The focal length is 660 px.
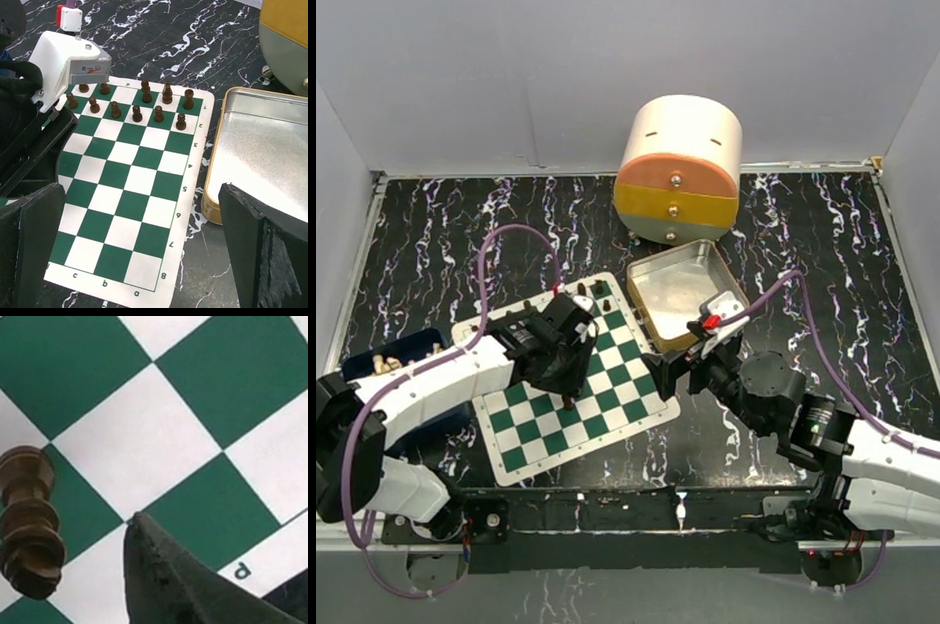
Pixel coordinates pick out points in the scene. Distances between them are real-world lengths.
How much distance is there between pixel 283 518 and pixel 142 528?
0.321 feet

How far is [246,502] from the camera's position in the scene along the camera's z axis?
0.214 meters

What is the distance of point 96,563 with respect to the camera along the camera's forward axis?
21.2 cm

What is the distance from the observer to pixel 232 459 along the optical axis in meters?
0.205

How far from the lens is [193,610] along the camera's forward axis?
0.090m

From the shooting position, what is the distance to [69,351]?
17.6 centimetres

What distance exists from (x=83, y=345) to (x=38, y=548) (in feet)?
0.190

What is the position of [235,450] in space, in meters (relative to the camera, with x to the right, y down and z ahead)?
(0.024, -0.006, 0.204)

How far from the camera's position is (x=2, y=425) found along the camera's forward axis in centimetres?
18.2

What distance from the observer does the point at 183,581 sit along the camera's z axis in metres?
0.101

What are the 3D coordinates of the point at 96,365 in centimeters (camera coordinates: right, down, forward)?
(-1.6, -2.9, 18.0)

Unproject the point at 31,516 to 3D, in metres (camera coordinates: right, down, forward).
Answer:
(-0.030, 0.011, 0.159)

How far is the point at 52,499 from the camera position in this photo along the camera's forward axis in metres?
0.197

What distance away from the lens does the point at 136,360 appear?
182 mm
